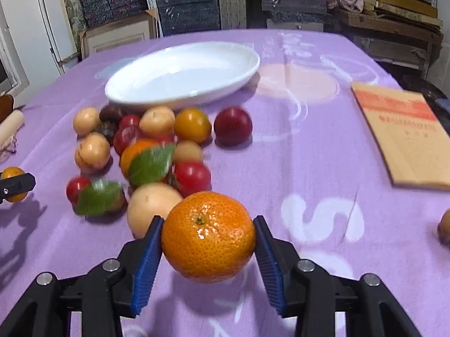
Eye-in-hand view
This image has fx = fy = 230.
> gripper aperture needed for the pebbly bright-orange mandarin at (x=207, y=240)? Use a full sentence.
The real width of the pebbly bright-orange mandarin at (x=207, y=240) is roughly 4.4 cm.
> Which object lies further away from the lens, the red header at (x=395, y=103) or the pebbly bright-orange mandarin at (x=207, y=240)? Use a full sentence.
Seen from the camera, of the red header at (x=395, y=103) and the pebbly bright-orange mandarin at (x=207, y=240) the further one is the red header.
